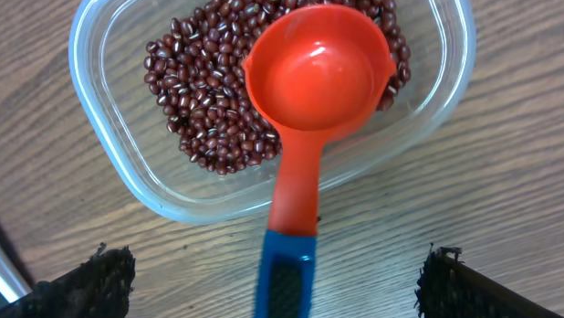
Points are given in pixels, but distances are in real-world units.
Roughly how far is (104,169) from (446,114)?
0.734ft

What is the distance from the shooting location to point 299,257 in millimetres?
115

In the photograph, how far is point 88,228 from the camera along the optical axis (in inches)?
9.09

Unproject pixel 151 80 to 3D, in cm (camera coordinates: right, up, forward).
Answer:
(-7.2, 4.3, 16.3)

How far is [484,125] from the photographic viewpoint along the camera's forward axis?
0.586ft

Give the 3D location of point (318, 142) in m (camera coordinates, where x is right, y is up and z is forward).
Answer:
(0.015, 0.007, 0.123)

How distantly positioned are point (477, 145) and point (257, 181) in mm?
139

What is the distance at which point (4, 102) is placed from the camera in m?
0.220

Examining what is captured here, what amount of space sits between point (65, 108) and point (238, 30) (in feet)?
0.495

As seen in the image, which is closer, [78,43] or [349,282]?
[78,43]

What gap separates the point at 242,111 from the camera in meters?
0.175

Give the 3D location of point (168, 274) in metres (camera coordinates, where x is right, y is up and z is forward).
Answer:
(-0.088, -0.090, 0.229)

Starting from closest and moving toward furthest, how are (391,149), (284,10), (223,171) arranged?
(391,149) < (284,10) < (223,171)

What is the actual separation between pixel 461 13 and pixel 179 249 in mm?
220

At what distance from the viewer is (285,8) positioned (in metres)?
0.147

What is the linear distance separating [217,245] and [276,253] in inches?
4.47

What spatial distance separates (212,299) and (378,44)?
0.210 metres

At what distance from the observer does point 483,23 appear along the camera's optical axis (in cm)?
16.8

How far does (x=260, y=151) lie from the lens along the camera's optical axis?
176 mm

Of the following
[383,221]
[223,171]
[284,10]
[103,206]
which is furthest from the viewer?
[103,206]

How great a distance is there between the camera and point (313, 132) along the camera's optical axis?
125 mm

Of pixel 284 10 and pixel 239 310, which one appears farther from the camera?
pixel 239 310

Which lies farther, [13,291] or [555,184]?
[13,291]
